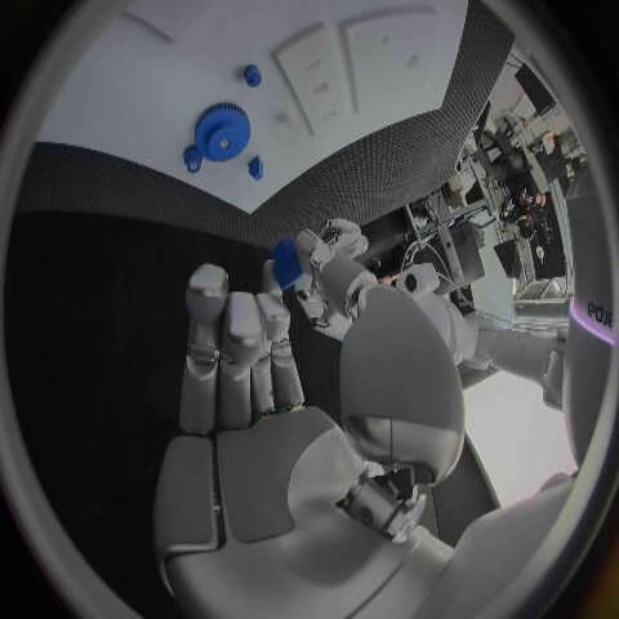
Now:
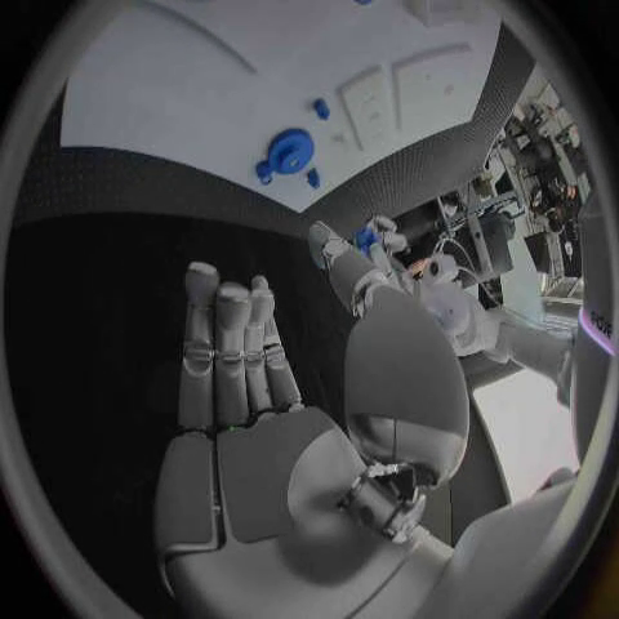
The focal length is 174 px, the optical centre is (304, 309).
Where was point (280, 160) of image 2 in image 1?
[207, 140]
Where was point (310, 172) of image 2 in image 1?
[252, 161]
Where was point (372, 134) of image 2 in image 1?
[322, 113]
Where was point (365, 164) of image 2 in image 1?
[320, 154]
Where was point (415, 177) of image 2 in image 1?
[381, 176]
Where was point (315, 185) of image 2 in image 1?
[257, 176]
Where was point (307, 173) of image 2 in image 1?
[248, 162]
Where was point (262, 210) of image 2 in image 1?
[204, 209]
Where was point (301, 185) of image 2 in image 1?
[244, 178]
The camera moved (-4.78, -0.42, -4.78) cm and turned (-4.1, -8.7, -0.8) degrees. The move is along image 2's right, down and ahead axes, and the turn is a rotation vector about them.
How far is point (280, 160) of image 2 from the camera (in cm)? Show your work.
In image 1: (207, 140)
Lens distortion: too large to triangulate
Depth ≈ 18.0 cm
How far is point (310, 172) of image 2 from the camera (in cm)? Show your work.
In image 1: (252, 161)
Lens distortion: too large to triangulate
Depth ≈ 24.0 cm
